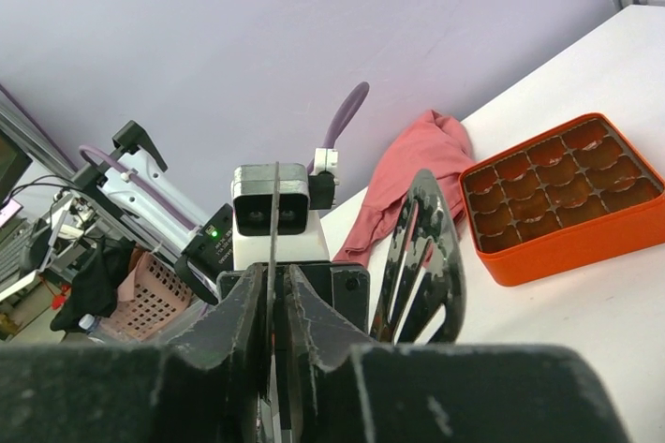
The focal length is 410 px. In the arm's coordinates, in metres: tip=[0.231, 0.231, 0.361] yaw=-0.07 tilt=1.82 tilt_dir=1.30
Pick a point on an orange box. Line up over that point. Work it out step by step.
Orange box: pixel (569, 203)
Where the gripper would land: below the image
Error right in the image ~ 0.179 m
Error up in the image ~ 0.277 m
Image right, in the arm's axes = (cos(yaw), sin(yaw)) = (cos(-0.07), sin(-0.07)) = (0.998, -0.070)
Image up, in the arm's axes = (-sin(yaw), cos(yaw)) = (0.070, 0.998)
Move = error right * image right + error up * image up = 0.179 * (0.998, -0.070) + 0.277 * (0.070, 0.998) = (0.198, 0.264) m
New position = tip + move = (0.231, 0.231) + (0.198, 0.264) = (0.429, 0.495) m
Distance to move = sqrt(0.198**2 + 0.264**2) = 0.330 m
Lined up before moving (within 0.02 m)? 0.330 >= 0.02, so no
